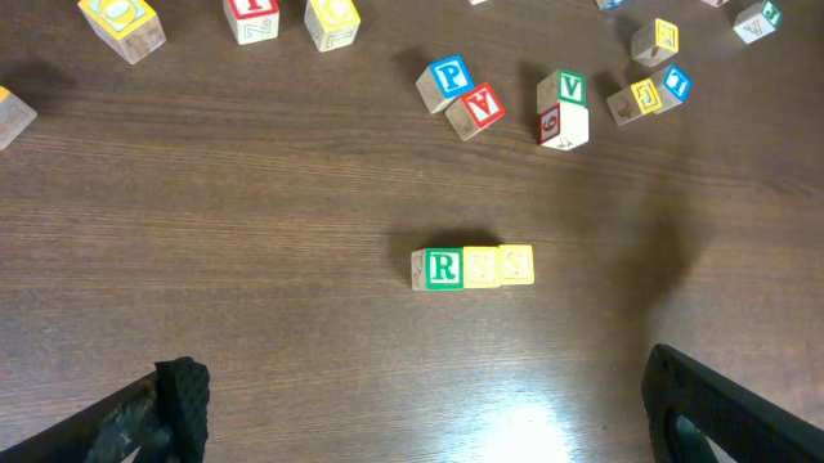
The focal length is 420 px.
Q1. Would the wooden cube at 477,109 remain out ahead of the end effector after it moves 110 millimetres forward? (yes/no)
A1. Yes

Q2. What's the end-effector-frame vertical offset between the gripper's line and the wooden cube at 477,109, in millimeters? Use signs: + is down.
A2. -13

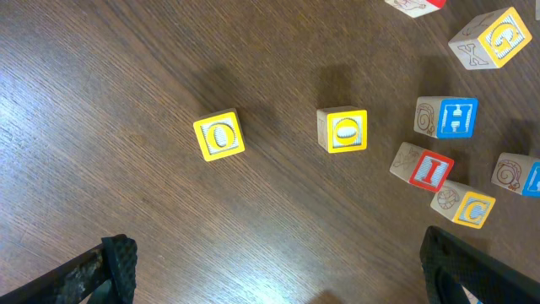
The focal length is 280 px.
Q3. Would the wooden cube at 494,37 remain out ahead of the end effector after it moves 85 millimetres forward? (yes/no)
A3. Yes

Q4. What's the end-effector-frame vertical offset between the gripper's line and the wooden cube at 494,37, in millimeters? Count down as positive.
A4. -61

